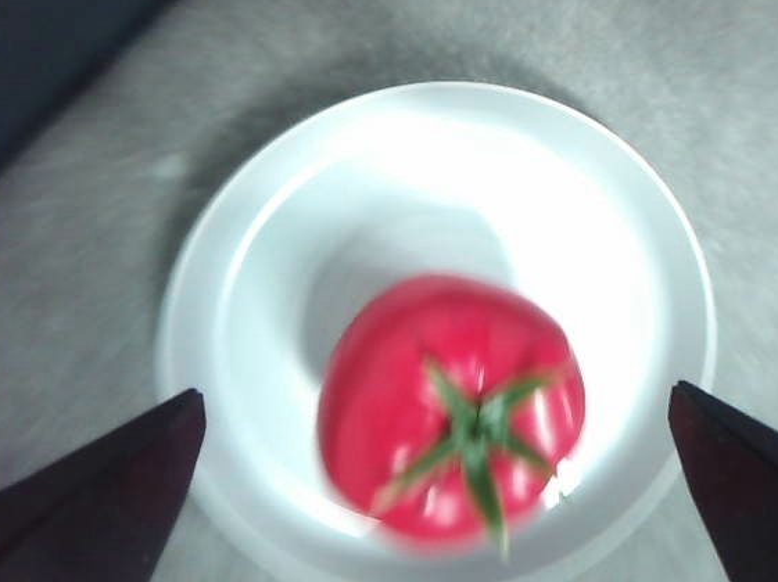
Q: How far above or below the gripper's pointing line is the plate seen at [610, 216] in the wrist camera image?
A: up by 0.8 centimeters
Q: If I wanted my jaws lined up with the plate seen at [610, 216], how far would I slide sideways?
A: right by 5.6 centimeters
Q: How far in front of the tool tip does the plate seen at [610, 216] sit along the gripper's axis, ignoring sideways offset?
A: approx. 9.8 centimeters
